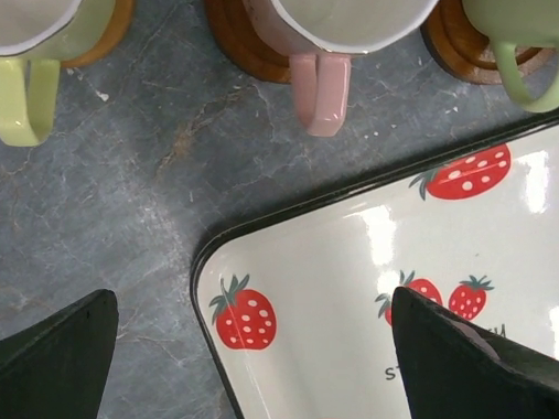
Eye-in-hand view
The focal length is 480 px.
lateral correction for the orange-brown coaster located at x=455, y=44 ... Right.
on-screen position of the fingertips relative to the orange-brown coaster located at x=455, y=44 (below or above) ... Below.
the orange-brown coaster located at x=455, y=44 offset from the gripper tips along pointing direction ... 9 inches.
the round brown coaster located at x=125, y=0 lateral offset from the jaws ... Left: 3 inches.
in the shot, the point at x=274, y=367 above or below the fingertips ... Below.
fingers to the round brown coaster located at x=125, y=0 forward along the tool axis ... 8 inches.
